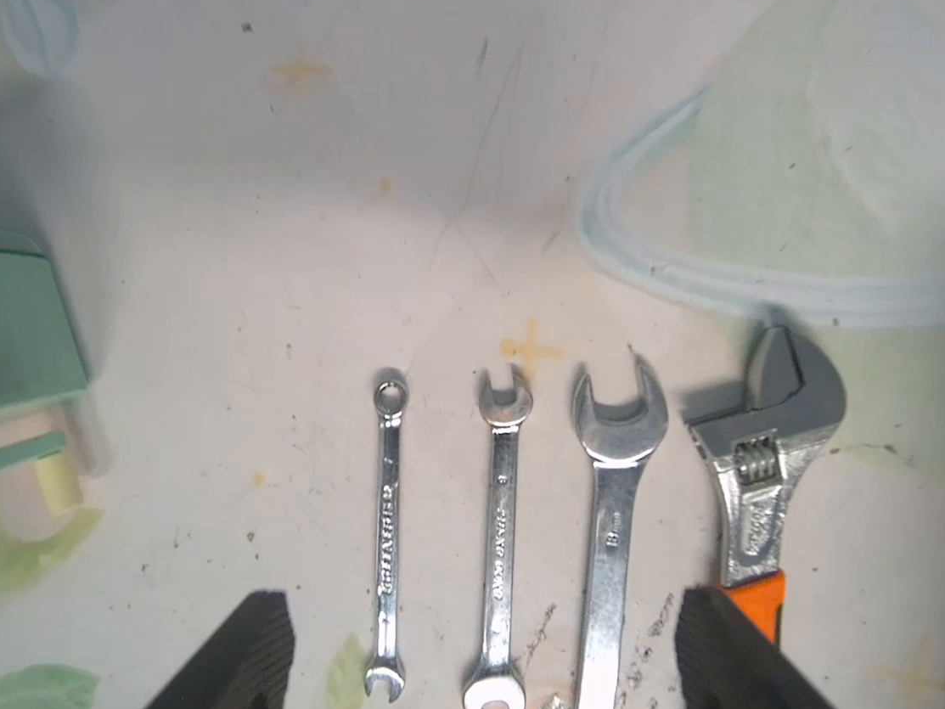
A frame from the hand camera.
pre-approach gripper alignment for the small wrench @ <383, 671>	Left by 3.7 centimeters, then down by 13.5 centimeters.
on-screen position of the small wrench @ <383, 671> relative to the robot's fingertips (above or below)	Below.
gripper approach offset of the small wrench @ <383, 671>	6.6 centimeters.
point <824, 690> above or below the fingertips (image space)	Below.
